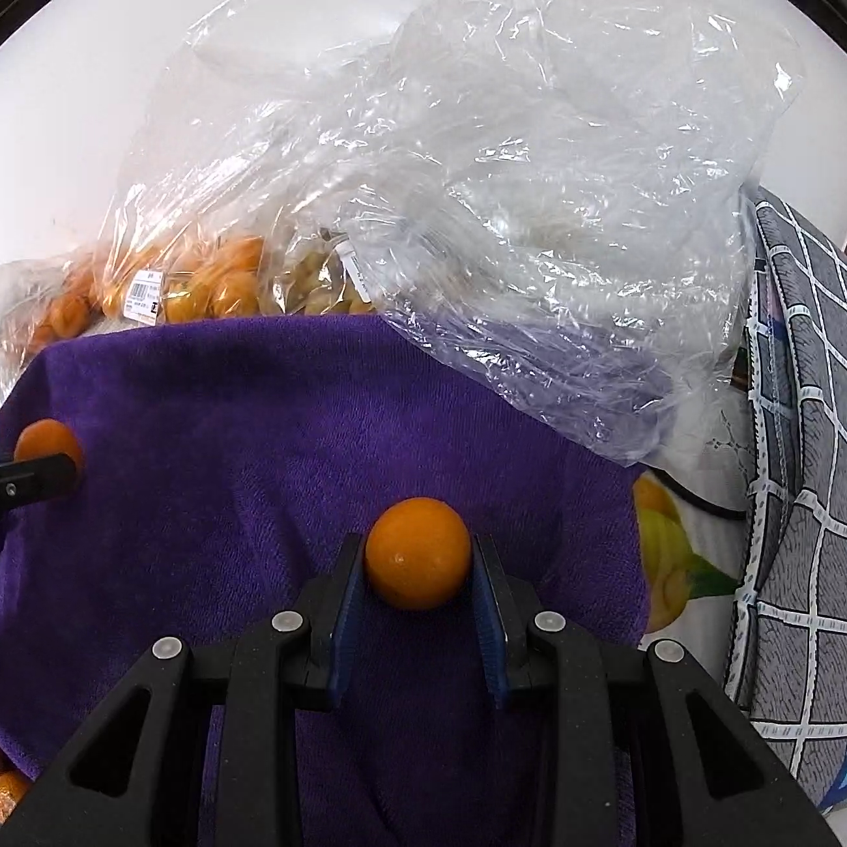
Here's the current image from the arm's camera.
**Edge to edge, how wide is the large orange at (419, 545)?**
29 millimetres.

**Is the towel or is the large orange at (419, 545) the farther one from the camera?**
The towel.

